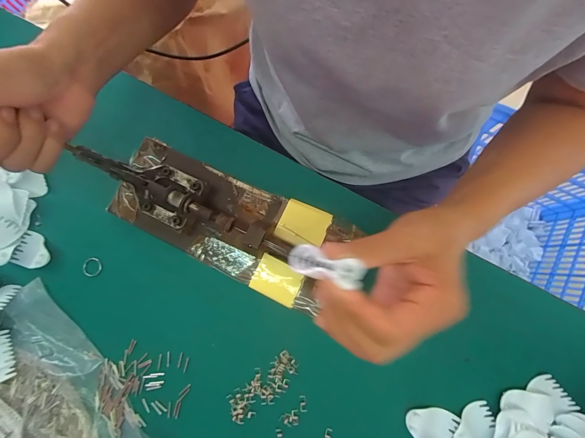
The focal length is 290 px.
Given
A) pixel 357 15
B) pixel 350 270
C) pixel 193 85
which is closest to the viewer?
pixel 350 270

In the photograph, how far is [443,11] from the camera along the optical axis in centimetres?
18.3

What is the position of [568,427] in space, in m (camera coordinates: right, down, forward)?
(0.259, 0.196, 0.276)

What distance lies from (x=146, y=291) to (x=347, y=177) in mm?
306

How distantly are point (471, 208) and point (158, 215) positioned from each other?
11.40 inches

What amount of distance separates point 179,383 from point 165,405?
0.085 ft

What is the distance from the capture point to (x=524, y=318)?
323 mm

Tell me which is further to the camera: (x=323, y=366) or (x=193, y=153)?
(x=193, y=153)

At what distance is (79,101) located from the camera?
24.7 cm

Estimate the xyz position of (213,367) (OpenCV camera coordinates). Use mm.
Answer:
(-84, 159, 314)

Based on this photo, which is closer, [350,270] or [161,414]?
[350,270]

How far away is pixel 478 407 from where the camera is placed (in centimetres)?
29.3

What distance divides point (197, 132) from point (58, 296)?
245 mm

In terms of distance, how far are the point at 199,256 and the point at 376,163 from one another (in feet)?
0.86

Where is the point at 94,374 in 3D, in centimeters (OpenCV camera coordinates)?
(-21.2, 16.7, 31.6)

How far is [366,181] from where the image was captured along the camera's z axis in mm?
443

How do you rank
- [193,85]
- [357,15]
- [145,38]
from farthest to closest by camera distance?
1. [193,85]
2. [145,38]
3. [357,15]

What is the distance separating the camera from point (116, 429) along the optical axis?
0.31 meters

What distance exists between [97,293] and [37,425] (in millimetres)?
137

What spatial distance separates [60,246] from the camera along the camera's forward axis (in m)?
0.34

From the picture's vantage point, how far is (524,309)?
32.4 centimetres

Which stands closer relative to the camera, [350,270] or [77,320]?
[350,270]

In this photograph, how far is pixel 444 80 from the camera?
0.708 ft
